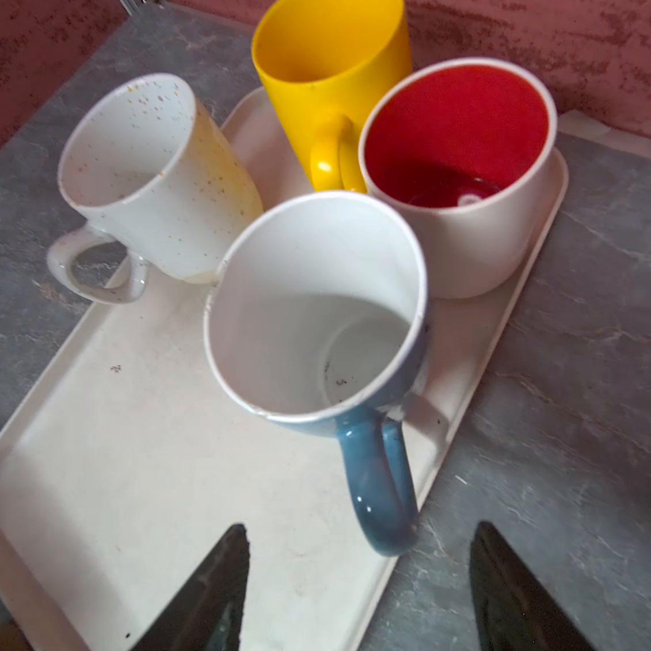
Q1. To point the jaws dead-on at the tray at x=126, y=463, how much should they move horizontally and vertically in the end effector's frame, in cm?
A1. 14.2 cm to the left and 9.7 cm down

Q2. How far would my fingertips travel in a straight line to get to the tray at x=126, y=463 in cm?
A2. around 21.3 cm

